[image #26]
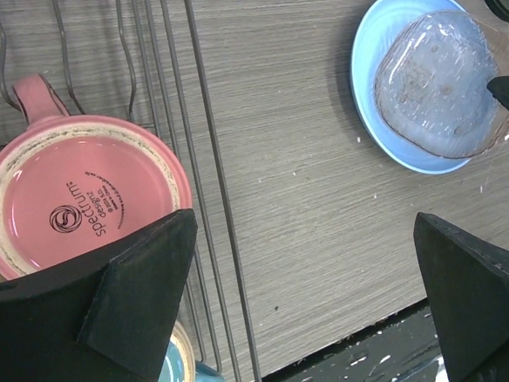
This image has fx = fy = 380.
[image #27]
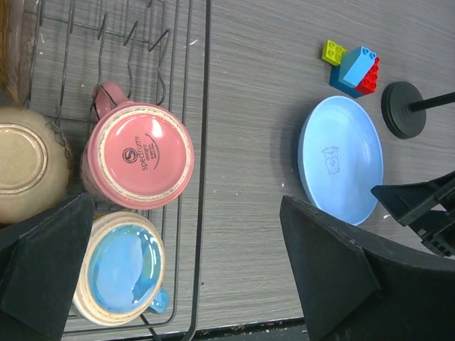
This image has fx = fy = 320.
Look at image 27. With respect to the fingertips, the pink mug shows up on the left side of the frame.
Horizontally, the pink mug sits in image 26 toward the left.
